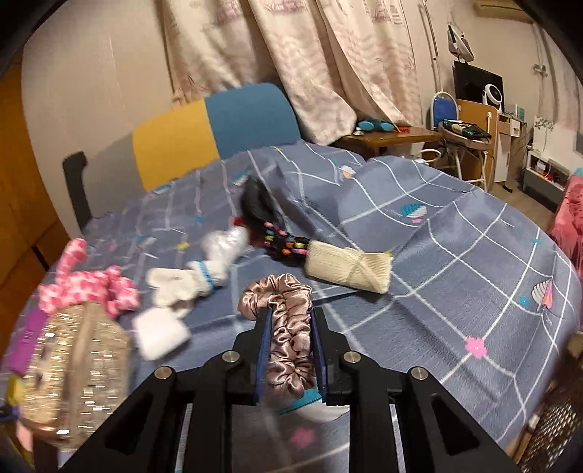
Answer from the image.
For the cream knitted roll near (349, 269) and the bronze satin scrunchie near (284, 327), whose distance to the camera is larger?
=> The cream knitted roll
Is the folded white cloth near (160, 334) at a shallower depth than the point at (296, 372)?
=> No
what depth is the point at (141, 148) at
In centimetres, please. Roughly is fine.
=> Roughly 77 centimetres
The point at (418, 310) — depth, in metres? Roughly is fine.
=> Roughly 0.21 metres
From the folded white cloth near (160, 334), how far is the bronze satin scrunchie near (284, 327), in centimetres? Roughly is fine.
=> Roughly 19 centimetres
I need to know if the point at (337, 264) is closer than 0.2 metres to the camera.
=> No
